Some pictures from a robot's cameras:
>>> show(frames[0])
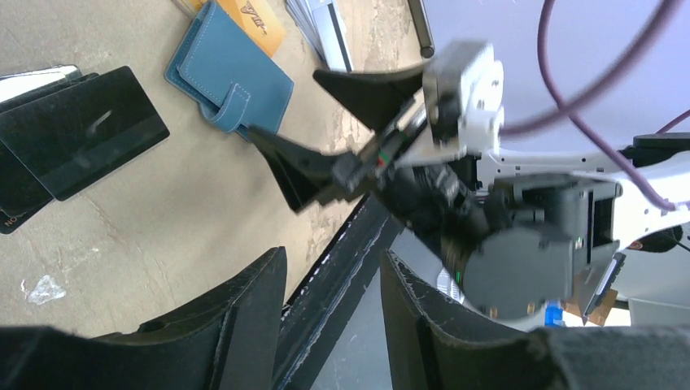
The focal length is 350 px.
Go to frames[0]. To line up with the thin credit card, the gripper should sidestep left.
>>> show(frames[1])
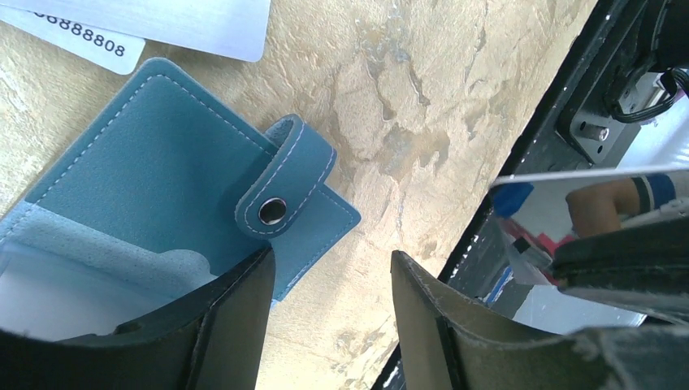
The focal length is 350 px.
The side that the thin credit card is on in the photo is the left.
